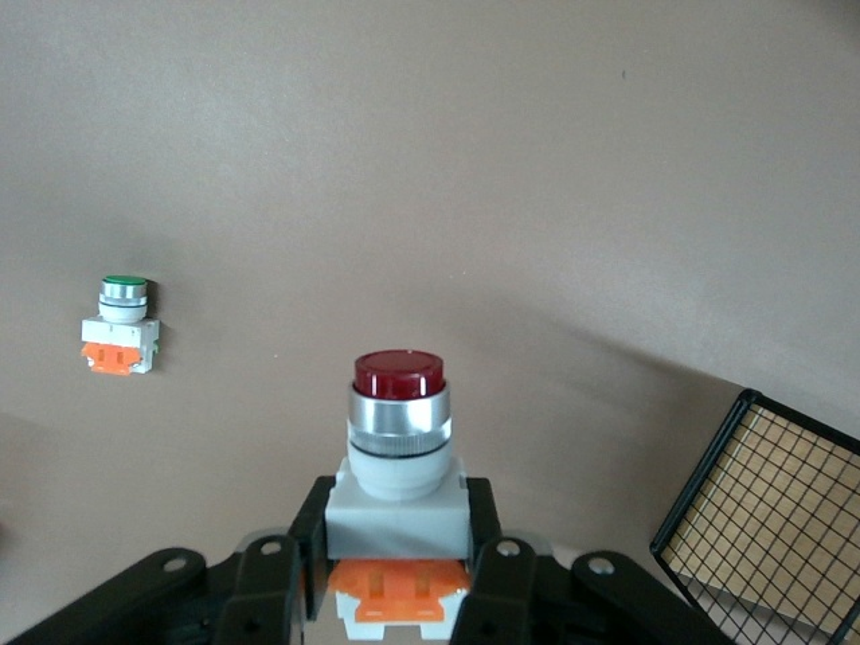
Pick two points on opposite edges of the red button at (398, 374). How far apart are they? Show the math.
Physical size ≈ 2.2 cm
Endpoints: (355, 374), (442, 374)
Size in pixels = 442 - 355 = 87 px
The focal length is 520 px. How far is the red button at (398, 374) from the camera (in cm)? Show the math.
Distance = focal length · physical size / size in pixels = 520 · 2.2 / 87 = 13.1 cm
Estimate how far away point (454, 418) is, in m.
0.40
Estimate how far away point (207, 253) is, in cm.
35.7
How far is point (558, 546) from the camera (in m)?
0.43
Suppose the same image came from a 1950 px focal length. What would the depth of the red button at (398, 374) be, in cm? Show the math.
Distance = focal length · physical size / size in pixels = 1950 · 2.2 / 87 = 49.3 cm
